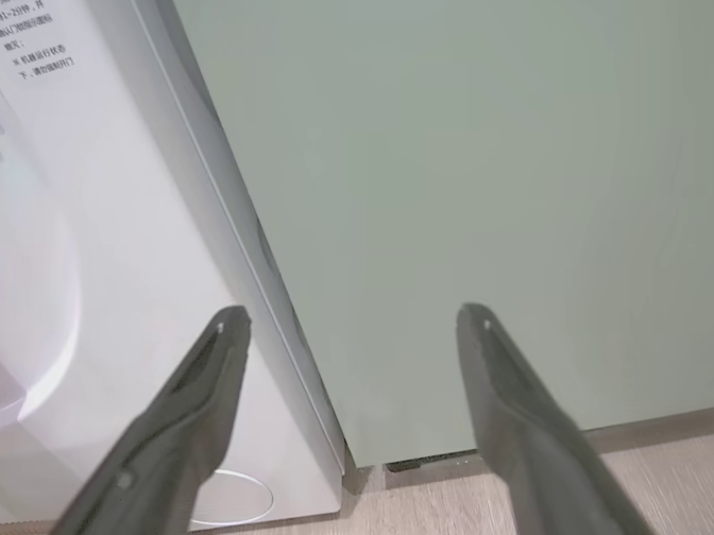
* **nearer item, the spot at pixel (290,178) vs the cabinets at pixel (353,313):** the spot at pixel (290,178)
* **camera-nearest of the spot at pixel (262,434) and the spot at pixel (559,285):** the spot at pixel (559,285)
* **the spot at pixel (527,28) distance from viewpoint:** 27.8 cm
